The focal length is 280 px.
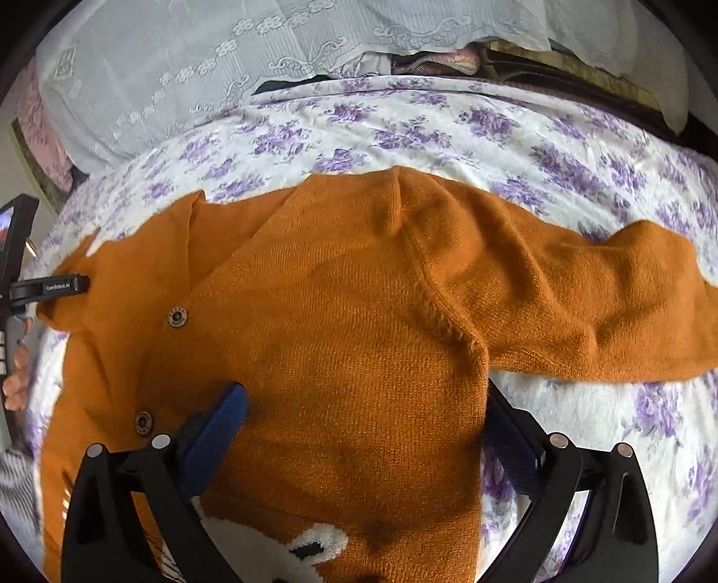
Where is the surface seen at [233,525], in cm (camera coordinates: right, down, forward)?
(-5.0, 8.6, 7.3)

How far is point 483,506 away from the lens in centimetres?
7.6

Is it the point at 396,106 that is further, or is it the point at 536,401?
the point at 396,106

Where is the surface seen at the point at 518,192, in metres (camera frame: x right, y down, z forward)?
(0.118, -0.085, 0.170)

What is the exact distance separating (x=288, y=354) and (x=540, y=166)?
0.815 ft

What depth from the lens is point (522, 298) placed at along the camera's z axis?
10.7 cm

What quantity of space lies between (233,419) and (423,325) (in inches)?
3.27

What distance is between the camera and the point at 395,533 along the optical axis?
0.065 m

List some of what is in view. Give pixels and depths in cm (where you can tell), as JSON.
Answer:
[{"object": "white lace cover", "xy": [201, 58]}, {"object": "orange cardigan", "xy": [341, 323], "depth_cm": 11.6}]

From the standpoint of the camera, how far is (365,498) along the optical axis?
0.075 meters

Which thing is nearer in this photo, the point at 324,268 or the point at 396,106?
the point at 324,268

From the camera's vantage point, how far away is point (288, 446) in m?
0.090

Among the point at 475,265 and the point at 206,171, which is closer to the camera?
the point at 475,265

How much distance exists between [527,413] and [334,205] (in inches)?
6.20

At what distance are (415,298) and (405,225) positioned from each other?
50 millimetres

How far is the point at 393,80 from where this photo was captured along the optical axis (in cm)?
26.7

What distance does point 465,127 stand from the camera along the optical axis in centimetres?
21.7

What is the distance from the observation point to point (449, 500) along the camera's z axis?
0.070 meters
